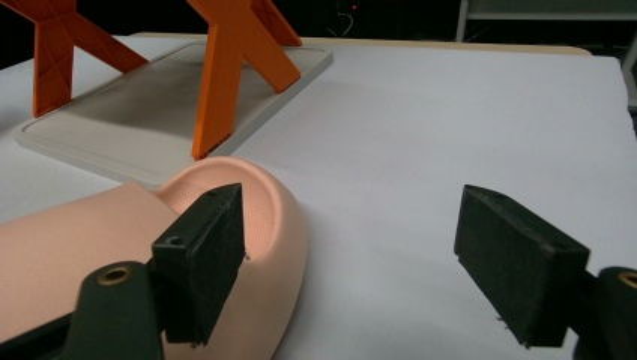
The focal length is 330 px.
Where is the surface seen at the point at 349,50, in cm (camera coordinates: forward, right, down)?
(39.6, 3.8, -15.8)

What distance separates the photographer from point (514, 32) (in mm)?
1895

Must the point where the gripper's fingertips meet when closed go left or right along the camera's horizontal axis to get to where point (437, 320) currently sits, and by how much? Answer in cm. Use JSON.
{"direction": "right", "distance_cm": 4.3}

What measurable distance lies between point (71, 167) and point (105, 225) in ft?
0.681

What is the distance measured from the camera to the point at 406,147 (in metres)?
0.235

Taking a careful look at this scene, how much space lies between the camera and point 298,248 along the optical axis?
14.7 centimetres

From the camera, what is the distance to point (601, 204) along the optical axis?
175 mm

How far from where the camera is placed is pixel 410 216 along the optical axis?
18.5 cm

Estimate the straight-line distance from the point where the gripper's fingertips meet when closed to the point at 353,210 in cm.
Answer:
8.4

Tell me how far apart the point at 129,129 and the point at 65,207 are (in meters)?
0.192

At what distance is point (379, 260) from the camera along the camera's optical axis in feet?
0.546

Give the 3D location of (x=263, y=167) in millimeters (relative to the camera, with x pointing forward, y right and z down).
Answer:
(239, -40, -9)

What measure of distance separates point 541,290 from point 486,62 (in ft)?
1.037

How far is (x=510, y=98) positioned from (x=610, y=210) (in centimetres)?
12.8

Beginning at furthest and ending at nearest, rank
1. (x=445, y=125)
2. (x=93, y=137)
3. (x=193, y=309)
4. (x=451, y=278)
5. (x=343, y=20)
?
(x=343, y=20)
(x=93, y=137)
(x=445, y=125)
(x=451, y=278)
(x=193, y=309)

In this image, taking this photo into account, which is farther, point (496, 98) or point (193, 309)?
point (496, 98)

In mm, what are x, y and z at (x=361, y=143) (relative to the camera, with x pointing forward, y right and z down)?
(246, 33, -28)

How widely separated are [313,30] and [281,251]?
1.868 meters

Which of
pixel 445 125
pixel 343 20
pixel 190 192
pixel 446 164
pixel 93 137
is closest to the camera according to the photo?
pixel 190 192

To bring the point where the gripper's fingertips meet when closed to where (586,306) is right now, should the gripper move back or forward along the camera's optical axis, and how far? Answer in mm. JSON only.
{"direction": "back", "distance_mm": 50}

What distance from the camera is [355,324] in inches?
5.62

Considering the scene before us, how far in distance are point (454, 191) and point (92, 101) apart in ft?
1.243

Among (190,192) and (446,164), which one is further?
(446,164)

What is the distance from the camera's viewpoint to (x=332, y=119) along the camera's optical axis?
27.9 cm

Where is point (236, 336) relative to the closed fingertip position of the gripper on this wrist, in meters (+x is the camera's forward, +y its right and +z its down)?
(-0.016, -0.033, 0.040)

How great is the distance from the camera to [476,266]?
0.293ft

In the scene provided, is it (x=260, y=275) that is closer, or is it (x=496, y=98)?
(x=260, y=275)
